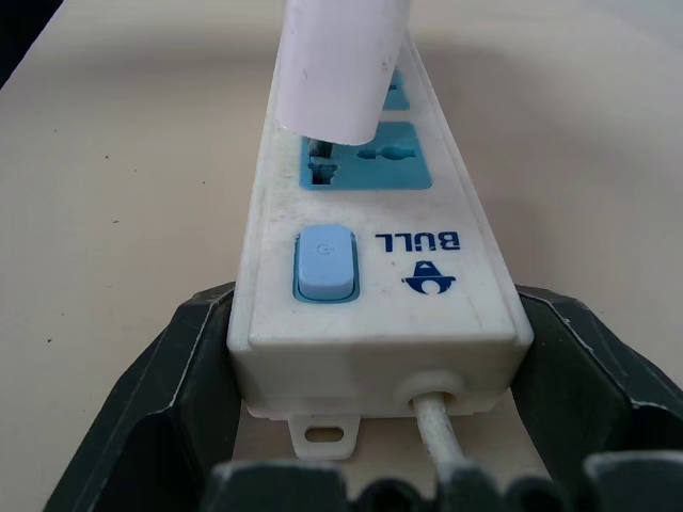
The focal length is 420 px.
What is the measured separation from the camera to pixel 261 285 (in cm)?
7.9

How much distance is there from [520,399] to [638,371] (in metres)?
0.022

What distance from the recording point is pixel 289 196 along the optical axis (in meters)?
0.097

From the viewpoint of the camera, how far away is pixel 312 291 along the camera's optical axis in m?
0.076

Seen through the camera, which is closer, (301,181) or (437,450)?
(437,450)

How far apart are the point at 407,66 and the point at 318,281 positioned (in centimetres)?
10.4

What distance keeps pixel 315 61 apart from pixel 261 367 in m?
0.056

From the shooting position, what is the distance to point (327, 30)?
7.3 centimetres

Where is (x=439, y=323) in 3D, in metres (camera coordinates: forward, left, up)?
(0.074, -0.018, -0.012)

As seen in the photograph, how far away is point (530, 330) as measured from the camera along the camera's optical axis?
0.247 feet

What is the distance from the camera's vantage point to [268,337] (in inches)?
2.80

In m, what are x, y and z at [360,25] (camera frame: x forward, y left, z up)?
(0.072, -0.004, 0.040)

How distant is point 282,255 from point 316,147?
3.6 cm

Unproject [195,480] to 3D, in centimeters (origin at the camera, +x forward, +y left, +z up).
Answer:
(6.2, 2.1, -3.4)

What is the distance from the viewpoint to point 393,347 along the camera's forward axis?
72 millimetres

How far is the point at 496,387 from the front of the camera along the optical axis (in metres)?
0.082

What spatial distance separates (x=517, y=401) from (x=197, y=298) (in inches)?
2.54

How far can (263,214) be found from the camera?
93 mm

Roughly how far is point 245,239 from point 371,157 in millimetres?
42

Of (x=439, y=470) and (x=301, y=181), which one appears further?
(x=301, y=181)
